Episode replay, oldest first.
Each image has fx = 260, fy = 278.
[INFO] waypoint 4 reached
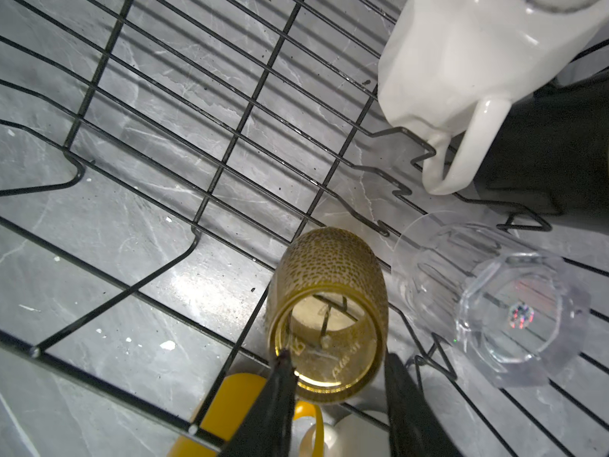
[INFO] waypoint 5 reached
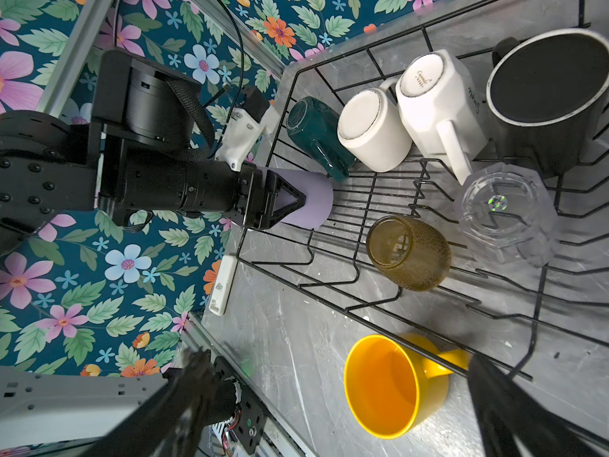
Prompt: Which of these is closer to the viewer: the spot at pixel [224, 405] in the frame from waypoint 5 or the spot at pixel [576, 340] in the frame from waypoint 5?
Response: The spot at pixel [576, 340] in the frame from waypoint 5

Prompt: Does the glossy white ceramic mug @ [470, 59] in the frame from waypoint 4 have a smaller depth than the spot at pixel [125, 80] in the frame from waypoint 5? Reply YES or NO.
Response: YES

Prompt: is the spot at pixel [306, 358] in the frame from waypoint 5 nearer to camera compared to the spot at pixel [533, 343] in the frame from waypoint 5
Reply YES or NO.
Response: NO

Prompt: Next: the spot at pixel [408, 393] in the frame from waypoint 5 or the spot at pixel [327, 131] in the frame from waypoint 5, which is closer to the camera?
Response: The spot at pixel [408, 393] in the frame from waypoint 5

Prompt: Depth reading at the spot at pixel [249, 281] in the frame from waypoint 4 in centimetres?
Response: 24.5 centimeters

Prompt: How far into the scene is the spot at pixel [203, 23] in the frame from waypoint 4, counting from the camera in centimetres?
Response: 21.6 centimeters

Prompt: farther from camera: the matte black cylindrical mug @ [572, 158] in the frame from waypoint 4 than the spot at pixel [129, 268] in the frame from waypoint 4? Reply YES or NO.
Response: NO

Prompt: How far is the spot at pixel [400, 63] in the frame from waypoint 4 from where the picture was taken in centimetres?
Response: 12.8 centimeters

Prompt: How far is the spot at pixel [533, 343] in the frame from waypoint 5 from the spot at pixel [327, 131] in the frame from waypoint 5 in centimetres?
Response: 34.4 centimeters

